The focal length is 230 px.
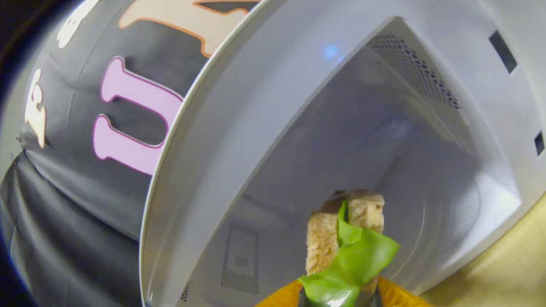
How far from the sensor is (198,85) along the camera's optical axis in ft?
0.209

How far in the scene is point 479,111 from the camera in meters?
0.071

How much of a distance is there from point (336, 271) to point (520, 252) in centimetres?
18.7

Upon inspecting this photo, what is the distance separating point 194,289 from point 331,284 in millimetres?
183

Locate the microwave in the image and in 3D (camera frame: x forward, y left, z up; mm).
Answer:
(448, 100), at (96, -93, 39)

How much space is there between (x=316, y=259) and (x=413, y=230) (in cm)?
14.4

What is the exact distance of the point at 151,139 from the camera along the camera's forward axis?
1.522ft

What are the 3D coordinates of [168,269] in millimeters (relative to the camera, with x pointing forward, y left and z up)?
(117, 73, -77)

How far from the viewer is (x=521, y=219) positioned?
0.104 m

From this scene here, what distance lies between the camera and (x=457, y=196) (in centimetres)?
15.8

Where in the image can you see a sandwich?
(346, 242)

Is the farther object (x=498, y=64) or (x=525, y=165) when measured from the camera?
(x=525, y=165)

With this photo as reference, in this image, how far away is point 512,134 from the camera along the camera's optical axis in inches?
2.78

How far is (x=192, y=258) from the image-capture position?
0.109 m

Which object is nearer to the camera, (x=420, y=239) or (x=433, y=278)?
(x=433, y=278)

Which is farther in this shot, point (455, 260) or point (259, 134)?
point (455, 260)

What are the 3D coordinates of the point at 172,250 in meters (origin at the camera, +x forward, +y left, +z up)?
(0.106, 0.059, -0.055)

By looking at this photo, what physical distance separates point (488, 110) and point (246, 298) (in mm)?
309

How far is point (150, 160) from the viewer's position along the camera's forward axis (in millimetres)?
486
